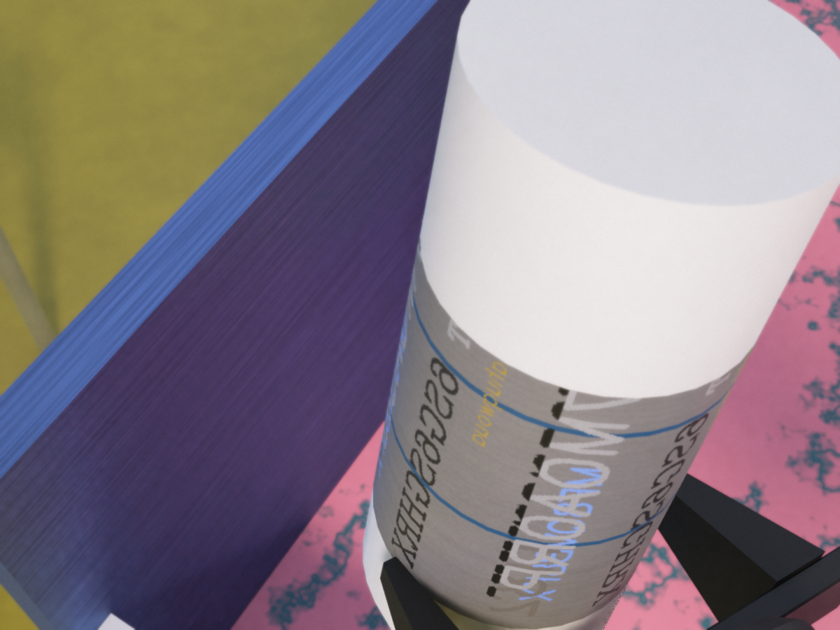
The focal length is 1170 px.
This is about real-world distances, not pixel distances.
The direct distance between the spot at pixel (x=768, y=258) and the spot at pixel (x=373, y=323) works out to 41.6 centimeters.
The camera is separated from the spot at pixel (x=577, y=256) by 16.0 centimeters.
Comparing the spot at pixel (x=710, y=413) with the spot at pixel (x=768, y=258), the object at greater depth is the spot at pixel (x=710, y=413).
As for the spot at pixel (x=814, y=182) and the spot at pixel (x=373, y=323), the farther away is the spot at pixel (x=373, y=323).
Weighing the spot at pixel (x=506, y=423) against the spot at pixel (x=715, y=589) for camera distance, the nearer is the spot at pixel (x=506, y=423).
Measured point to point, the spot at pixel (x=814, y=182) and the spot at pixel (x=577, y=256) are 3.3 centimeters apart.
